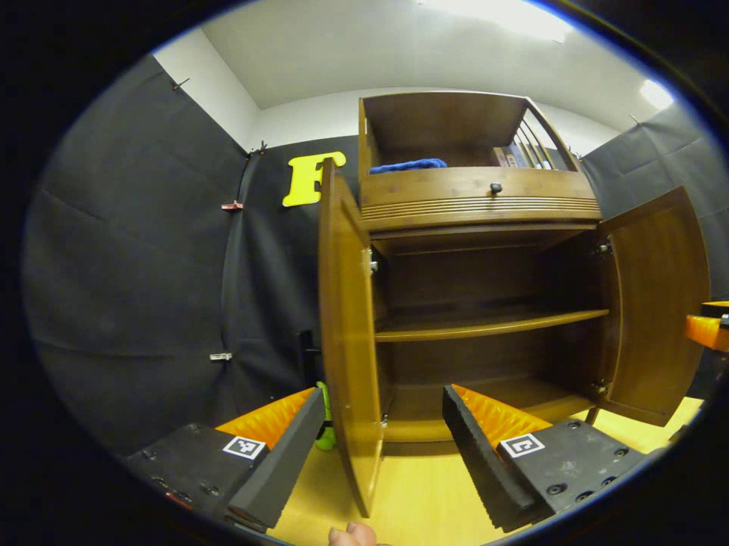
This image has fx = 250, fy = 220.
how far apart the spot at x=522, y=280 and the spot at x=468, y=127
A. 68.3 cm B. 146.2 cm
A
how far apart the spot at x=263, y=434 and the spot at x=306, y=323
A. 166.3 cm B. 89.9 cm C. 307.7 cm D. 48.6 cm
B
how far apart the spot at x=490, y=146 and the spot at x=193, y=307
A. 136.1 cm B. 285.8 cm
A
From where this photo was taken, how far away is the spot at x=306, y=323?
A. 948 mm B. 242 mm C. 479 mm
A
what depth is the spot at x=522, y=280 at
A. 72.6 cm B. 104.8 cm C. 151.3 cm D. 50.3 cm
A
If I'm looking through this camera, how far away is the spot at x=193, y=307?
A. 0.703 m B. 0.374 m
A
